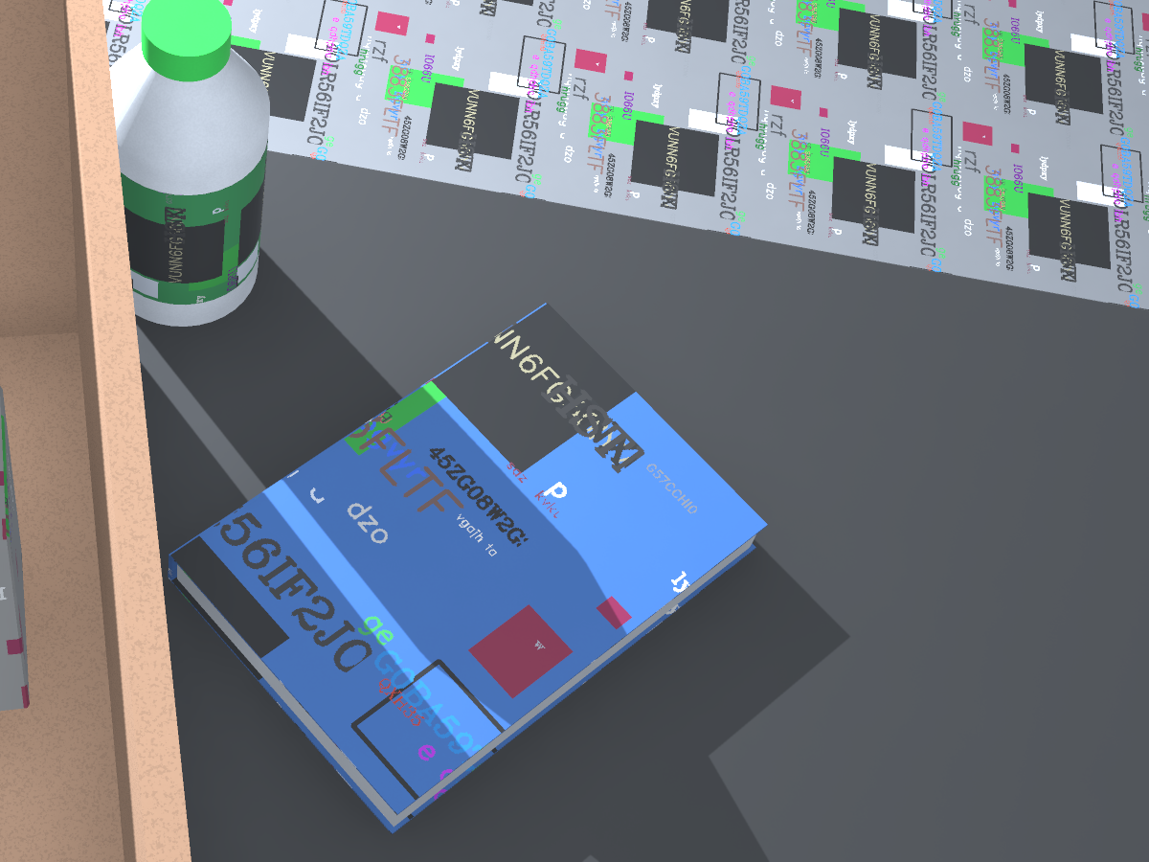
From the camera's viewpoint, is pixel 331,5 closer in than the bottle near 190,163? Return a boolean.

false

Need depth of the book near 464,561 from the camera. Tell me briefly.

It's 777 mm away.

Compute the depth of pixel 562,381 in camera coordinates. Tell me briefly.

Estimated at 825 mm.

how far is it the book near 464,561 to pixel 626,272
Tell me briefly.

Around 164 mm, point to point.

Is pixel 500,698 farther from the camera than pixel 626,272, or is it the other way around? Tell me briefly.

It's pixel 626,272.

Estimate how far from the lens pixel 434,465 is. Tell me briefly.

Roughly 796 mm from the viewpoint.

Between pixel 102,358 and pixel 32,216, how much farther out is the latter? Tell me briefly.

Roughly 190 mm.

